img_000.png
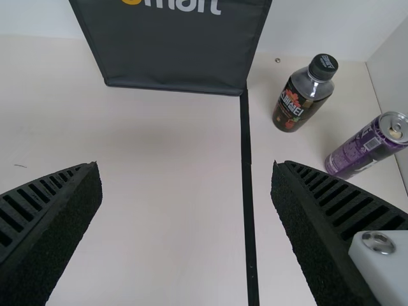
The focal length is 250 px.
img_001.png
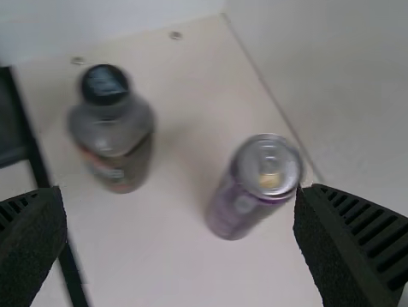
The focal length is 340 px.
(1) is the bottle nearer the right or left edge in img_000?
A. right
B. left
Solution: A.
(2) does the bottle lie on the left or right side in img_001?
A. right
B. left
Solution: B.
